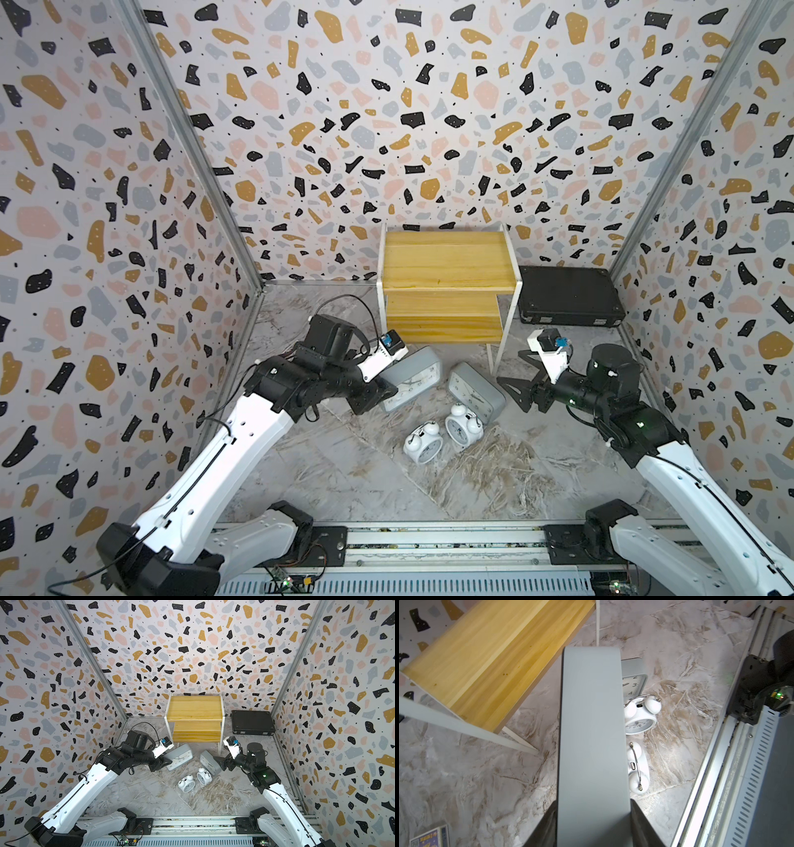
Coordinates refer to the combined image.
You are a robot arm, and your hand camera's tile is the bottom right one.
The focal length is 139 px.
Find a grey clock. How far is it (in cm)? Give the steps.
Location: (591, 728)
Opposite edges: (559, 746), (625, 746)
Size in the image = 625 - 559 = 66 px
Real size ~ 3.8 cm
Distance from the camera = focal length * real size / size in the image = 139 * 3.8 / 66 = 8.0 cm
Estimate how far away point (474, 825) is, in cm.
29.9
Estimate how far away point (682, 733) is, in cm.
35.1
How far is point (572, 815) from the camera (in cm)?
7.2
